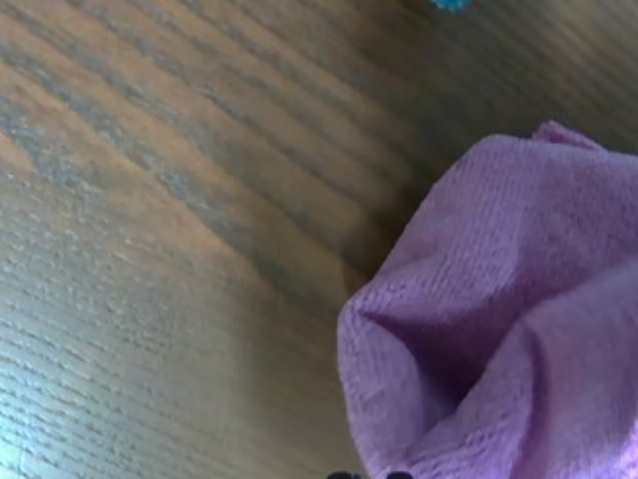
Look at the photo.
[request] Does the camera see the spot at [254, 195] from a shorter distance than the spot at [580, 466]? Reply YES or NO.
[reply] NO
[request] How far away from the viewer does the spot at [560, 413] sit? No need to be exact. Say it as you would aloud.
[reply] six inches
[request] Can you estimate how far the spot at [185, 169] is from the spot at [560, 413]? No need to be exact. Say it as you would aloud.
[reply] five inches
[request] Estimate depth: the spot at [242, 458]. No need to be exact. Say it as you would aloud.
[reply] seven inches
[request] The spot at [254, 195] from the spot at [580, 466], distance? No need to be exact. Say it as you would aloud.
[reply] five inches
